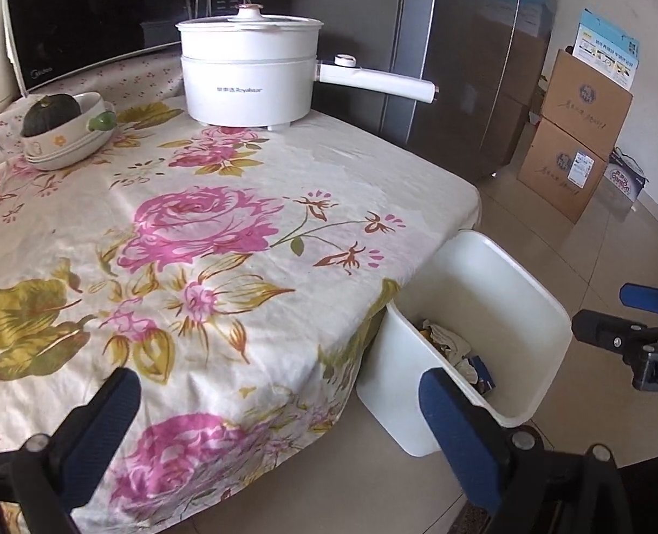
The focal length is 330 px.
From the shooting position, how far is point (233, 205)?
1.129 feet

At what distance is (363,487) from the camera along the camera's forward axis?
1.413 ft

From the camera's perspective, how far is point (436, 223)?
1.209ft

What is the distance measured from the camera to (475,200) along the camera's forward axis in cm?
42.5

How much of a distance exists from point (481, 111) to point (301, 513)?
3.133 ft

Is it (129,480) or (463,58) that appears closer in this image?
(129,480)

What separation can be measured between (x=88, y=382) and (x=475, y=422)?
9.75 inches

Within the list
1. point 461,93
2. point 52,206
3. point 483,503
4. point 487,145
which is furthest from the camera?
point 487,145

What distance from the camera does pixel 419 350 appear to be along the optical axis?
32.4 cm

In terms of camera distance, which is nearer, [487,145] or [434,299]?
[434,299]

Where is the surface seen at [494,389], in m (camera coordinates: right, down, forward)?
(0.289, 0.202, 0.490)

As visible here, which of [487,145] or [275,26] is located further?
[487,145]

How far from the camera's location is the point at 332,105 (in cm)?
71.0

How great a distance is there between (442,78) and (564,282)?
0.691 m

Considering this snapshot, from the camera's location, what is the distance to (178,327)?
239 millimetres

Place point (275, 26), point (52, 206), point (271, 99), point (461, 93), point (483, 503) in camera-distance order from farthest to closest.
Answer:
point (461, 93) > point (271, 99) > point (275, 26) > point (52, 206) > point (483, 503)

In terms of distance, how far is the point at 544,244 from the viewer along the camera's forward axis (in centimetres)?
93.2

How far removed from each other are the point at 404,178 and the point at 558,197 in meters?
1.077

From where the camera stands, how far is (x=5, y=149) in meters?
0.363

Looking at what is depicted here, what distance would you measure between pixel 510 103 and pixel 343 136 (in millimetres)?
746

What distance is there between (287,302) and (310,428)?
0.552ft

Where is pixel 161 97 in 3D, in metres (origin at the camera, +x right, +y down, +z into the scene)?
(-0.331, -0.357, 0.558)

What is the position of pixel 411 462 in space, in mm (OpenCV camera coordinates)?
(147, 314, 465)
